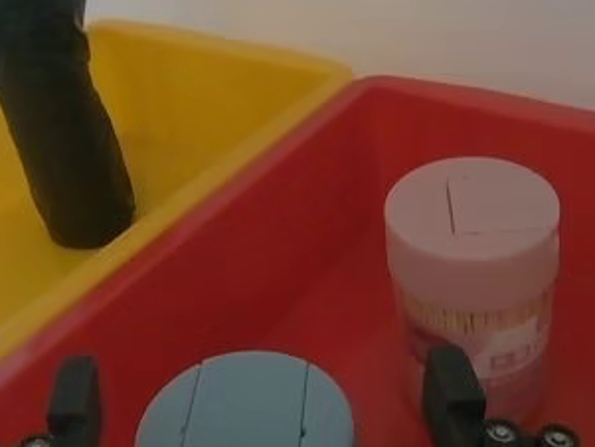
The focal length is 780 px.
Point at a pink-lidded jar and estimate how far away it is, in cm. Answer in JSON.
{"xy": [475, 258], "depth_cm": 21.1}
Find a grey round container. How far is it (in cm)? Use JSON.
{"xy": [244, 440], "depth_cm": 17.2}
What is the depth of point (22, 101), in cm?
33.2
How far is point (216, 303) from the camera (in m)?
0.280
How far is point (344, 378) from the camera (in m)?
0.286
